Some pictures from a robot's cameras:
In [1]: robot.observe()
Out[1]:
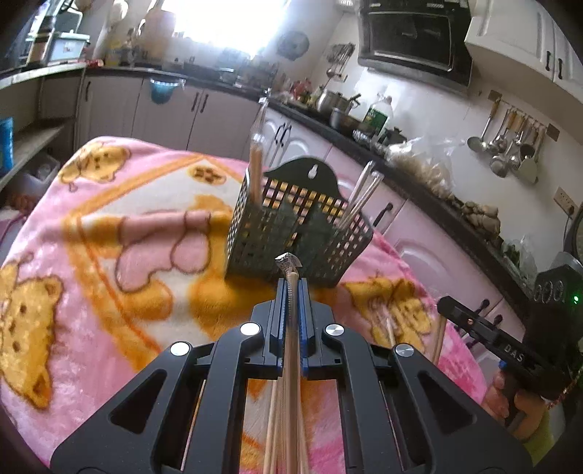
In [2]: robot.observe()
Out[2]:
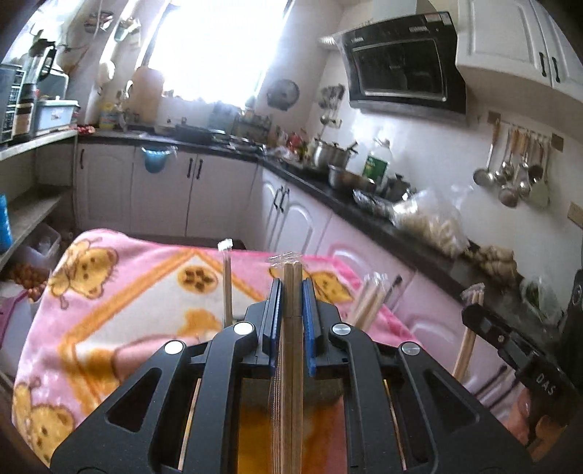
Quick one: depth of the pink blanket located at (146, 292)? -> 35.5 cm
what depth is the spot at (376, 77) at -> 107.8 cm
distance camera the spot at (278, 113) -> 183.9 cm
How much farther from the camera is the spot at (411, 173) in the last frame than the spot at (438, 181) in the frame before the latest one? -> 50.0 cm
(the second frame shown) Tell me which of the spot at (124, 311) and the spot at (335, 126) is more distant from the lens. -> the spot at (335, 126)
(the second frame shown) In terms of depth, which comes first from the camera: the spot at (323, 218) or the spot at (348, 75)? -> the spot at (323, 218)
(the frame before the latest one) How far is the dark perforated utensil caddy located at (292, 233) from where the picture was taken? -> 26.0 cm
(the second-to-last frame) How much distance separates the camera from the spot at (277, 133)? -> 116.1 cm
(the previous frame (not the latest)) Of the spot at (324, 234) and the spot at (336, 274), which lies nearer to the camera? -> the spot at (324, 234)
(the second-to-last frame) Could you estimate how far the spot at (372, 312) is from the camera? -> 33.4 cm
